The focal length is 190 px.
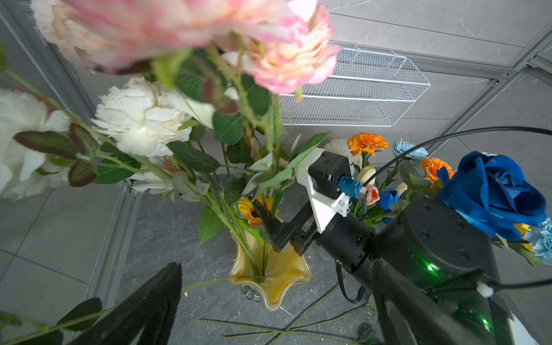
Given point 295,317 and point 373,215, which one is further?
point 295,317

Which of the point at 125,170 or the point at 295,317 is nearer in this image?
the point at 125,170

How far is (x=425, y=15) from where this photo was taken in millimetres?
441

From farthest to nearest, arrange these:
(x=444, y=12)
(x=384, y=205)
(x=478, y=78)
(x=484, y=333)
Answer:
(x=478, y=78), (x=444, y=12), (x=384, y=205), (x=484, y=333)

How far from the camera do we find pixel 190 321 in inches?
17.16

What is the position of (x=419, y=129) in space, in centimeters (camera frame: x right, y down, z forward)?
(56.1, -13.0, 75.3)

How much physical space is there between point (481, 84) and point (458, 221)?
0.755 m

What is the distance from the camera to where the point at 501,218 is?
14.6cm

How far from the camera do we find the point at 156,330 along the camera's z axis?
8.0cm

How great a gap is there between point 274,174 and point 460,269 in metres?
0.162

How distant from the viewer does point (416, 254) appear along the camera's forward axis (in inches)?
6.19

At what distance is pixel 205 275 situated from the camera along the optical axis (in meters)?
0.494

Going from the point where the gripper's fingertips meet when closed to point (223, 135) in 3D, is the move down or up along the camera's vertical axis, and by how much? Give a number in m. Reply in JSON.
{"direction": "up", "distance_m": 0.075}

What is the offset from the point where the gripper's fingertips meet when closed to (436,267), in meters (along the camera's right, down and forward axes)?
(0.124, 0.023, 0.053)

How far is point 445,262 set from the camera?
0.142 meters

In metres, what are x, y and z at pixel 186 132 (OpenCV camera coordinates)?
(-0.082, -0.028, 0.178)

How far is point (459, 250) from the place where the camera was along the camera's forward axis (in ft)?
0.484

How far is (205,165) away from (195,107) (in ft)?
0.206

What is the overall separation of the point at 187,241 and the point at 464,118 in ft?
3.390

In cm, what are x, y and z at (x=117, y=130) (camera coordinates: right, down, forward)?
(-12.4, -2.6, 15.2)

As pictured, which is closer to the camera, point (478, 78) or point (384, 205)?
point (384, 205)

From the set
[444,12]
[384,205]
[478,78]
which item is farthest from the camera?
[478,78]

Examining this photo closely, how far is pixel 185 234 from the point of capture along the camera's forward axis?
54.5cm

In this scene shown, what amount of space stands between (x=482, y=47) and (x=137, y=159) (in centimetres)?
84.4

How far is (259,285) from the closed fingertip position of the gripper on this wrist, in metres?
0.256

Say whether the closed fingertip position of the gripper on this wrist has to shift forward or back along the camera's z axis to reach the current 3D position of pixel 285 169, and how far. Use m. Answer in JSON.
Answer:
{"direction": "forward", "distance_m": 0.098}

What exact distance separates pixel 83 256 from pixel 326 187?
60.7 cm
